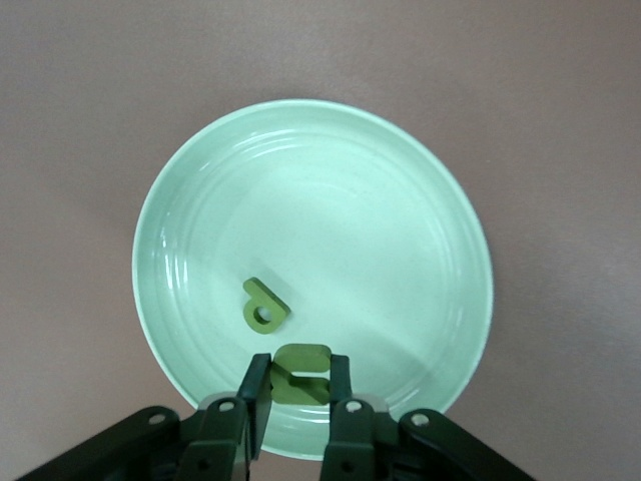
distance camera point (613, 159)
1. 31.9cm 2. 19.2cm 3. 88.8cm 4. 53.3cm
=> 2
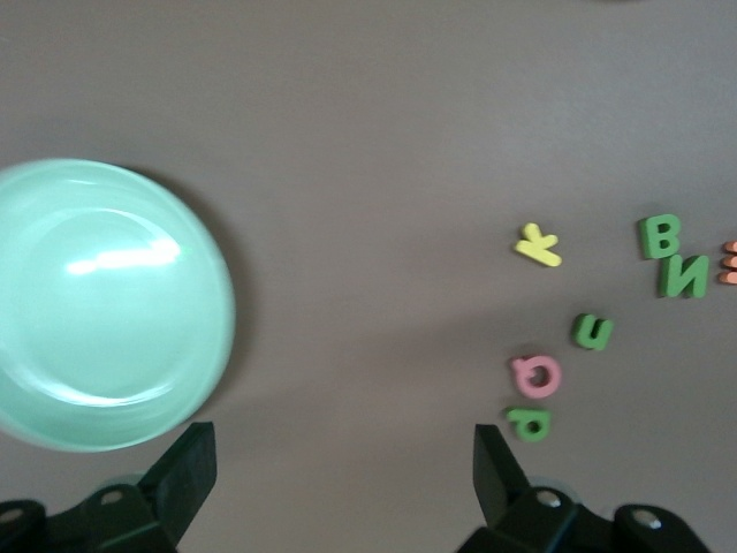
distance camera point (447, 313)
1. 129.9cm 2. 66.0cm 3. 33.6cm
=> 3
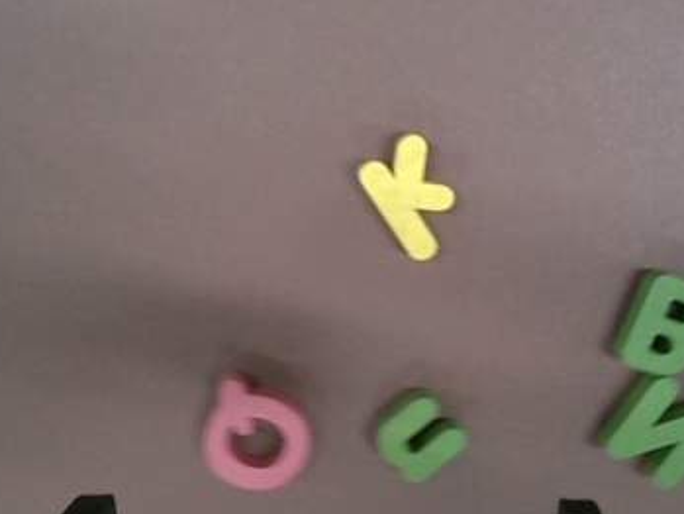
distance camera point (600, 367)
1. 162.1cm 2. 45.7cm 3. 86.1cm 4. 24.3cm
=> 4
